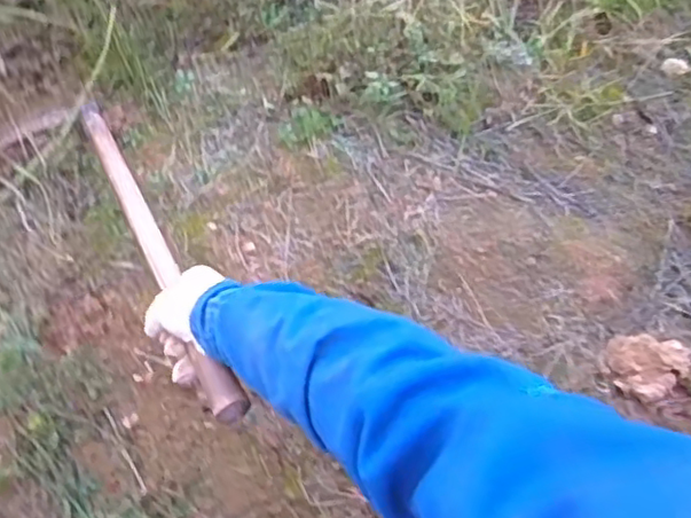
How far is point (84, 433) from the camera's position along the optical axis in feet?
2.604

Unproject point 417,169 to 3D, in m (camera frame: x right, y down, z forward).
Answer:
(0.092, -0.115, 0.916)

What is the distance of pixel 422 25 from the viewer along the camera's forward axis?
974 mm

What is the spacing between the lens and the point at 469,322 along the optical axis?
2.701ft

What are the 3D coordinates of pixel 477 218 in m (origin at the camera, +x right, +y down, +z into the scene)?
(0.161, -0.050, 0.873)

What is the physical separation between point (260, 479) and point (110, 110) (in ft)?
1.801

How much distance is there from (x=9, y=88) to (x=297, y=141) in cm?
41.7

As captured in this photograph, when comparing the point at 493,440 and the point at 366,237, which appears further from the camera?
the point at 366,237

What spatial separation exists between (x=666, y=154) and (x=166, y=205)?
0.660m

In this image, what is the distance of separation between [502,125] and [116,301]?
0.547 m

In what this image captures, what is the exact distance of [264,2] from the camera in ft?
3.527

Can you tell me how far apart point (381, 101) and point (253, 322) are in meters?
0.441

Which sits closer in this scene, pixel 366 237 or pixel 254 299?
pixel 254 299

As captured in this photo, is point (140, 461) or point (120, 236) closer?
point (140, 461)

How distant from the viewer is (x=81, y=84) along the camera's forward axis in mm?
1024

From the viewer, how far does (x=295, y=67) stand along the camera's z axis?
962 mm

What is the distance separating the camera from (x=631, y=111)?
0.978 meters

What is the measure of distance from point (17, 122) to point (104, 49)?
15.4 cm

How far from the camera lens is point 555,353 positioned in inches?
31.62

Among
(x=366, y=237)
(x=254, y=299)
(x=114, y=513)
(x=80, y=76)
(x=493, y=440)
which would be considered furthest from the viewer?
(x=80, y=76)

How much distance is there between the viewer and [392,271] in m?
0.852

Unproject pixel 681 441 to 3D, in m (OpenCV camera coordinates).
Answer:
(0.151, 0.082, 0.322)

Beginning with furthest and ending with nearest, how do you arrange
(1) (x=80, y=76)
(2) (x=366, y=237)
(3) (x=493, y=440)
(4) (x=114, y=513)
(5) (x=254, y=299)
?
(1) (x=80, y=76) → (2) (x=366, y=237) → (4) (x=114, y=513) → (5) (x=254, y=299) → (3) (x=493, y=440)
